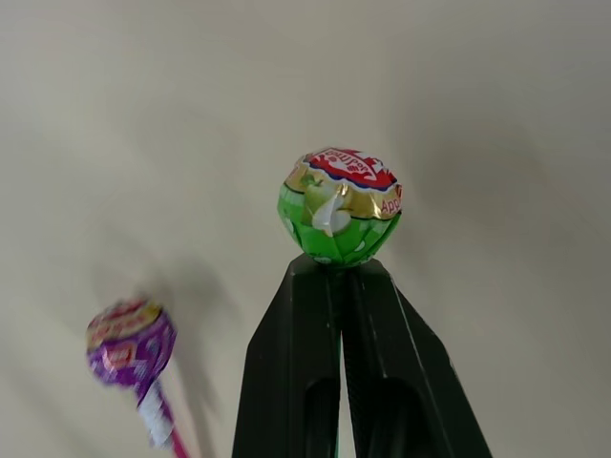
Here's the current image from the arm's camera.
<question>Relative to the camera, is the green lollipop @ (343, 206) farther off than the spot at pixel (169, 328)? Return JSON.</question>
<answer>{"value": false}</answer>
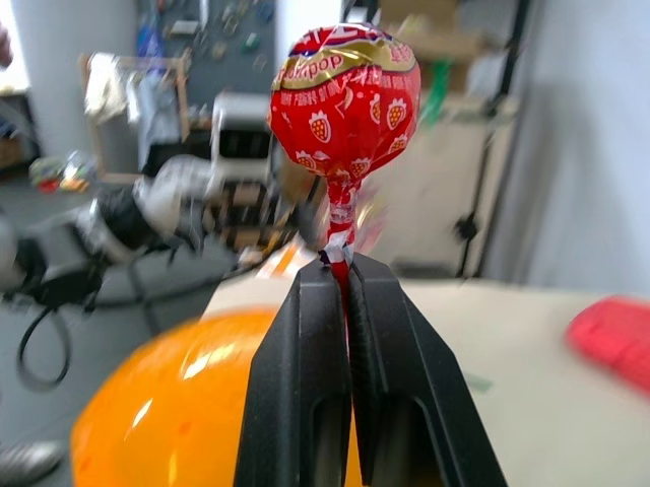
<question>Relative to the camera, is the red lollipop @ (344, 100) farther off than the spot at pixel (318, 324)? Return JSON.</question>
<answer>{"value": true}</answer>
